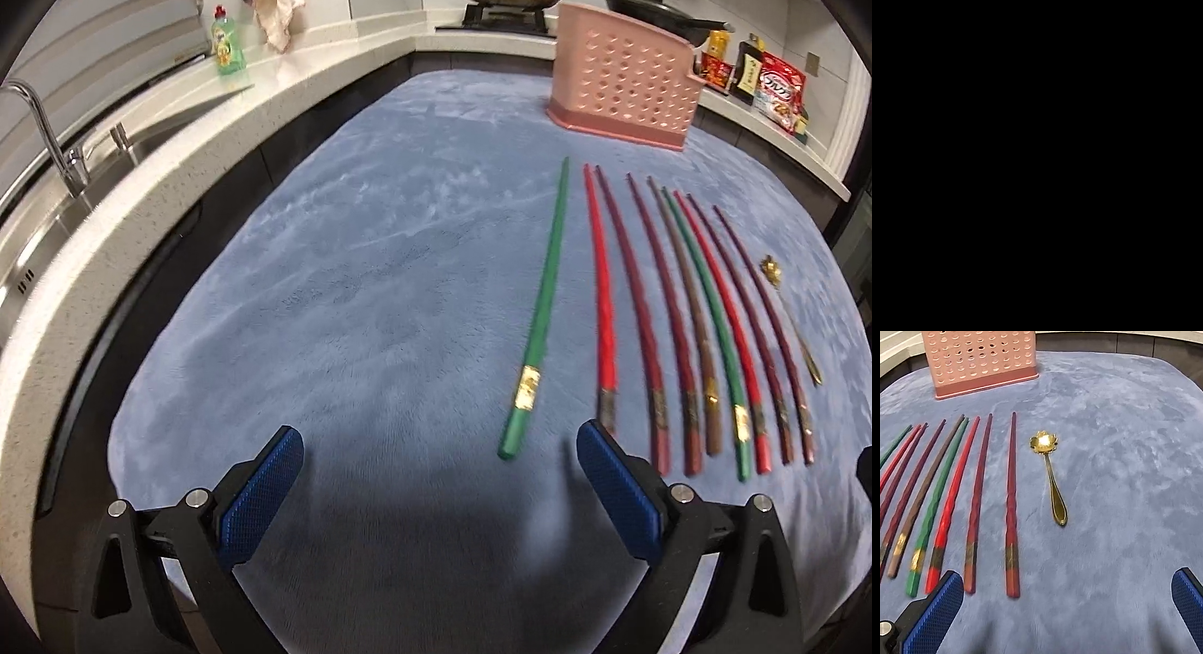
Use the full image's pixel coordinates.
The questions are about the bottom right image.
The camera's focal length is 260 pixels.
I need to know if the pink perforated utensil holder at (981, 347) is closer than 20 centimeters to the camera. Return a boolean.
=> False
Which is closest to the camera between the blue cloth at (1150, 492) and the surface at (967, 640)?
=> The surface at (967, 640).
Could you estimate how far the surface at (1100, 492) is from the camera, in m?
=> Roughly 0.220 meters.
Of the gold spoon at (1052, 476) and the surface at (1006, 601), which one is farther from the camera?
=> The gold spoon at (1052, 476).
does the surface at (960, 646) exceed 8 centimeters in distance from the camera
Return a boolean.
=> True
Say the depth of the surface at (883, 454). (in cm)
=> Roughly 29.9 centimeters.
